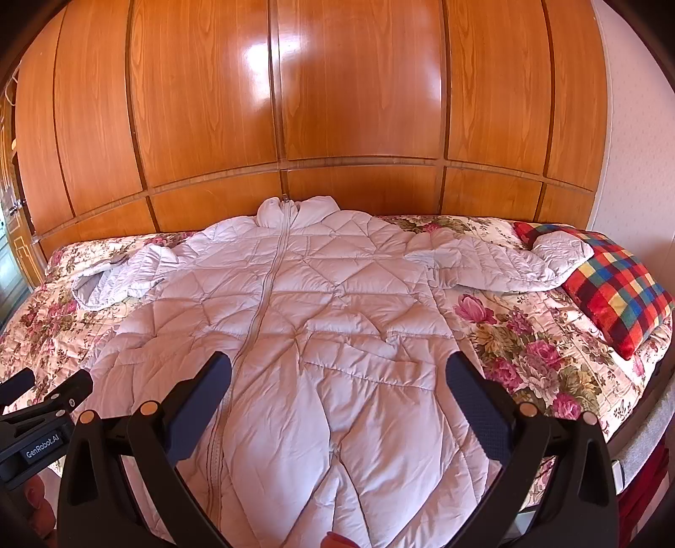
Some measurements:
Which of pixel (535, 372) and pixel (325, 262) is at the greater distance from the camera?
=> pixel (325, 262)
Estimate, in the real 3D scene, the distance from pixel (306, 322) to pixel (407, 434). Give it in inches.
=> 6.4 in
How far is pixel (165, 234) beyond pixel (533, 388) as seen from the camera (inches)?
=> 14.0 in
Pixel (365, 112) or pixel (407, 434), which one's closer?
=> pixel (407, 434)
